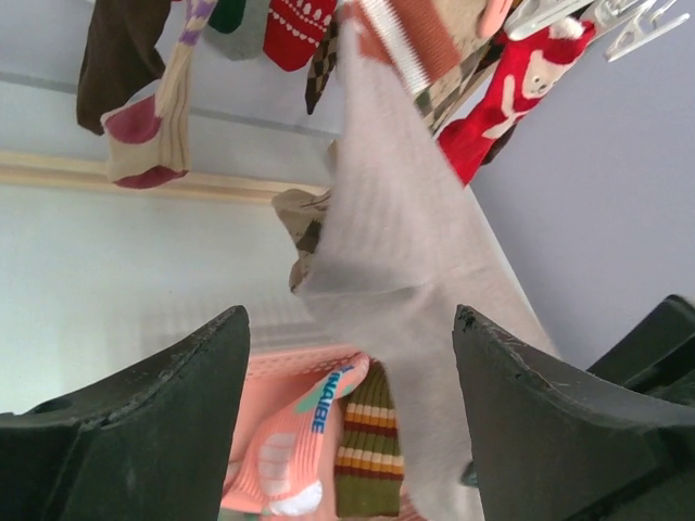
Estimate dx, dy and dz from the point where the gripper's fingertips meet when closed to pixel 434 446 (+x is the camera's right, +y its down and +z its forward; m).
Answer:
(0.038, 0.064, 0.055)

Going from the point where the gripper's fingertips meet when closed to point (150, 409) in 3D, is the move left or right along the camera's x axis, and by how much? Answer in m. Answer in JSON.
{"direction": "left", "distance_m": 0.034}

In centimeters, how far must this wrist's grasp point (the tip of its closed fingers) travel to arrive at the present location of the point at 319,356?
36.8

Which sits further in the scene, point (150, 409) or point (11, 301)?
point (11, 301)

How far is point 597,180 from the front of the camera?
0.831 m

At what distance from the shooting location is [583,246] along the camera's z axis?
33.59 inches

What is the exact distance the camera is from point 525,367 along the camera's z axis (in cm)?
9.1

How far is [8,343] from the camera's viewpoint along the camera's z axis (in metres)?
0.425

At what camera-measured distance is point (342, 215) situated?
0.170 metres

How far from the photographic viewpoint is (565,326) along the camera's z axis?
888mm

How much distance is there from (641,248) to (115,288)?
2.608 ft

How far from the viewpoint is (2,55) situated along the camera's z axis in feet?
1.848

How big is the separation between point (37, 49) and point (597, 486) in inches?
28.19

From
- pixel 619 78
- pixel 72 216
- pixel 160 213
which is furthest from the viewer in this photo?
pixel 619 78

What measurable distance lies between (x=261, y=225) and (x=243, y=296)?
4.69 inches

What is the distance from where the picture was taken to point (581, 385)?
8.2cm

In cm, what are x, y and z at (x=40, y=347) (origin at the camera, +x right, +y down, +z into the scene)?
(-28.7, 8.2, 43.6)

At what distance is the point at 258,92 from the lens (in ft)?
2.380

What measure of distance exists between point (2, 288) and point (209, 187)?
0.253 m

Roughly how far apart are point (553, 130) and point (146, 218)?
2.467 ft

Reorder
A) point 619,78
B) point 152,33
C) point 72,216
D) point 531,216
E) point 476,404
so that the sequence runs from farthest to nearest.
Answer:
1. point 531,216
2. point 619,78
3. point 72,216
4. point 152,33
5. point 476,404

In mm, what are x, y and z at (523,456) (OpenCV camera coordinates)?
(33, 37, 86)

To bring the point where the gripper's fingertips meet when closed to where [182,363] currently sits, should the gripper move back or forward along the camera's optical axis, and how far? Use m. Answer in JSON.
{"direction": "back", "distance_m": 0.053}

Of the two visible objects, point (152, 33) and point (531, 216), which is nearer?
point (152, 33)

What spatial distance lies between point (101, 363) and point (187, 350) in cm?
41.5

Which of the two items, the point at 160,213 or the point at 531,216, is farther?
the point at 531,216

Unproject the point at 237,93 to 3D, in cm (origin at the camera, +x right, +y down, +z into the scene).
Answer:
(-16.8, -25.5, 71.4)
